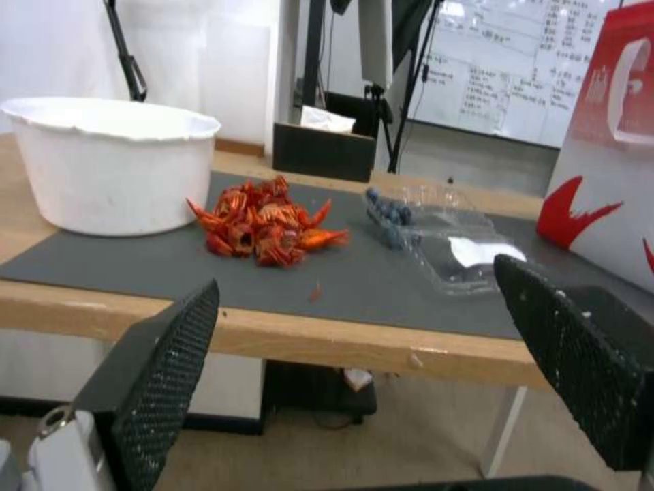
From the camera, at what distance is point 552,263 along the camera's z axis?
516mm

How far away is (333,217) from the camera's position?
1.778 feet

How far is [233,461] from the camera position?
109.1 cm

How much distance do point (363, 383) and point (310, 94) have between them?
0.842 metres

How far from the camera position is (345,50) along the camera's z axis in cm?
263.4

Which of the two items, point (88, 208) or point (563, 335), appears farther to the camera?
point (88, 208)

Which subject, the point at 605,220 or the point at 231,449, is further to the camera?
the point at 231,449

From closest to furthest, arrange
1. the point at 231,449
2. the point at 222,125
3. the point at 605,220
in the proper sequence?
the point at 605,220, the point at 222,125, the point at 231,449

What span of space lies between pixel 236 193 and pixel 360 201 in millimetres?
270

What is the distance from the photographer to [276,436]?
3.886ft

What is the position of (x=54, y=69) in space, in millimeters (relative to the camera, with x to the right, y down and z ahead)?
(-666, -333, 797)

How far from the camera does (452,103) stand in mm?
2625

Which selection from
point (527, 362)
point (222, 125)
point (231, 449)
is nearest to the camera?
point (527, 362)

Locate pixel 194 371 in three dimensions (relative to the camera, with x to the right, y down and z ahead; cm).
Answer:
(-4.0, 2.8, 10.1)

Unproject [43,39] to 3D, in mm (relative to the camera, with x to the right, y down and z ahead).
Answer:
(-676, -378, 779)

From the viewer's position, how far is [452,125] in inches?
105.58

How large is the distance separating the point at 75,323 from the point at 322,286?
0.733ft

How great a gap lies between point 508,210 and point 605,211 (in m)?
0.264

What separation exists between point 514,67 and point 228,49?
2549mm

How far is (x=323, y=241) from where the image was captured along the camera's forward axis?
41.4 cm

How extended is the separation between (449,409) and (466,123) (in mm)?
1918

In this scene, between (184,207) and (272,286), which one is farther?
(184,207)

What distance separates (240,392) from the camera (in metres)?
1.136
